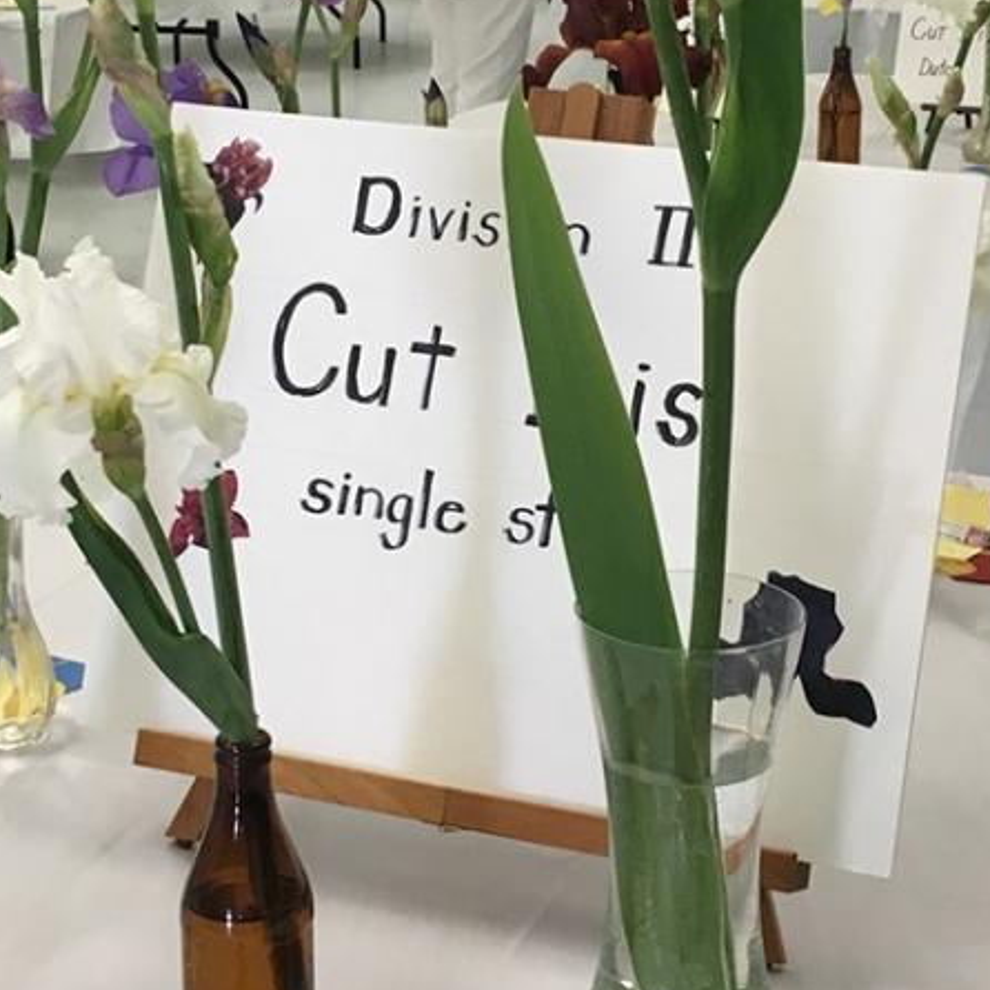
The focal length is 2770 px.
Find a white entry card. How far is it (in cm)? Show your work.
Location: (462, 458)
Edges: (223, 389), (940, 504)
Size in the image = √((940 − 223)² + (504 − 389)²) = 726 px
Real size ≈ 34.8 cm
Distance from the camera = focal length × real size / size in the image = 2770 × 34.8 / 726 = 132.8 cm
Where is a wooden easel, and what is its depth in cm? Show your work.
Location: (433, 811)
Edges: (136, 755), (802, 886)
Size in the image = √((802 − 136)² + (886 − 755)²) = 679 px
Real size ≈ 32.1 cm
Distance from the camera = focal length × real size / size in the image = 2770 × 32.1 / 679 = 131.0 cm
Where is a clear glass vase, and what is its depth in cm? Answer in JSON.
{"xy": [687, 877], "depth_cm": 113.8}
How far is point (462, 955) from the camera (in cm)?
128.7
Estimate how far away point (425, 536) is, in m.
1.341
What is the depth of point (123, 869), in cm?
134.6
